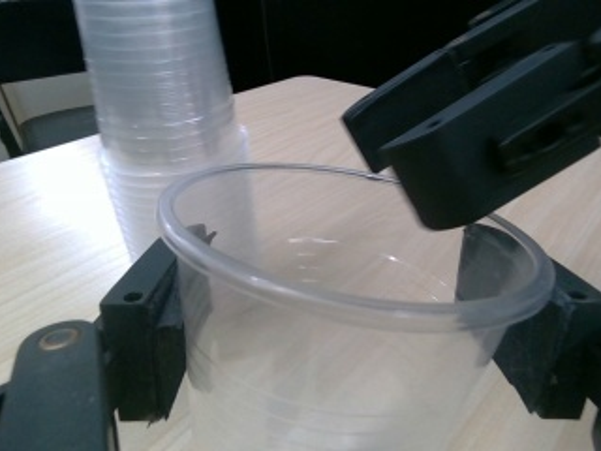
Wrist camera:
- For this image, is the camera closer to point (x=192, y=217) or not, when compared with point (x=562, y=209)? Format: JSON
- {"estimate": true}
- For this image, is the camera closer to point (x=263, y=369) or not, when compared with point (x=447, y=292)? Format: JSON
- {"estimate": true}
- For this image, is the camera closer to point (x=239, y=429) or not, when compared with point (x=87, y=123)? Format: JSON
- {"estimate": true}
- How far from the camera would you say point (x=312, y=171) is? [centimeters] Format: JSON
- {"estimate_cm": 12.9}
